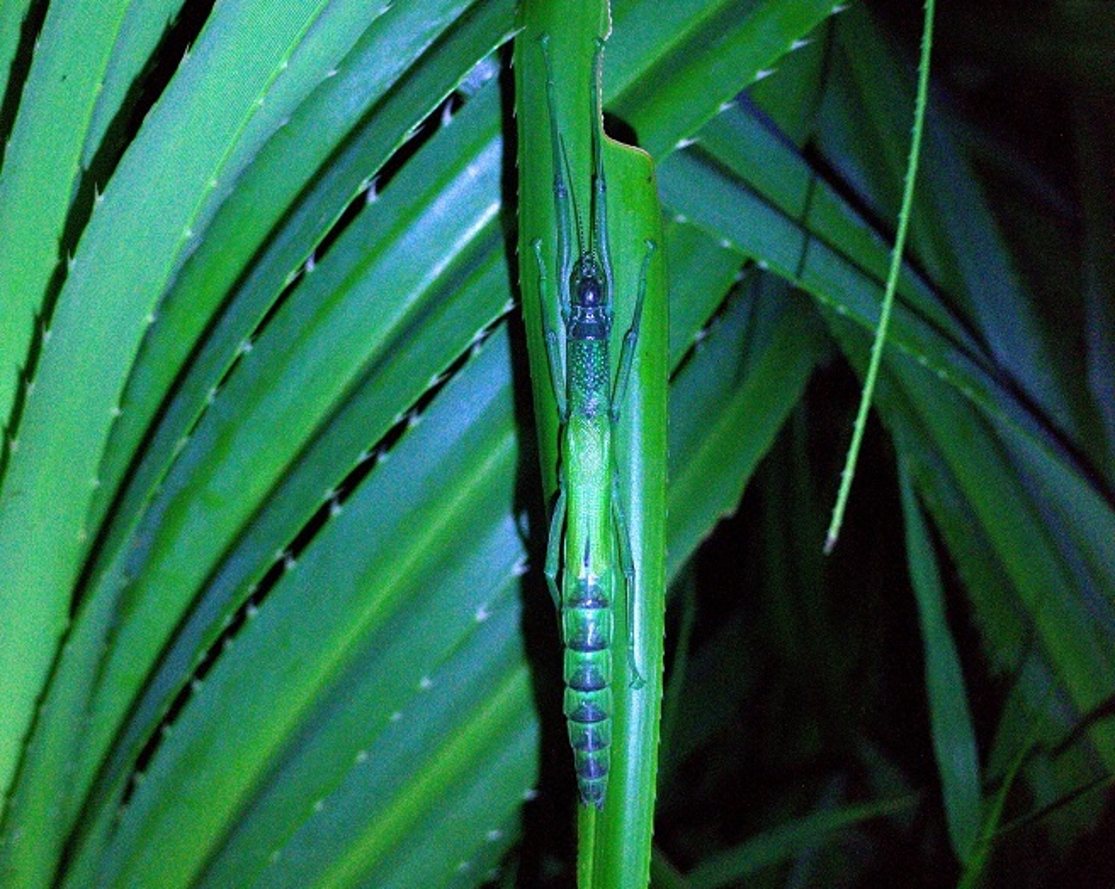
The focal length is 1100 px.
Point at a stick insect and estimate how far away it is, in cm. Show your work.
Pixel: (585, 449)
Endpoints: (592, 803), (599, 41)
Size in pixels = √((599 - 592)² + (803 - 41)²) = 762 px
Actual size ≈ 14.5 cm
Depth = focal length × actual size / size in pixels = 1100 × 14.5 / 762 = 20.9 cm
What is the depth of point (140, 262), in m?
0.163
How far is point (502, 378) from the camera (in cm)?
20.5
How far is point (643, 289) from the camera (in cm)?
18.1
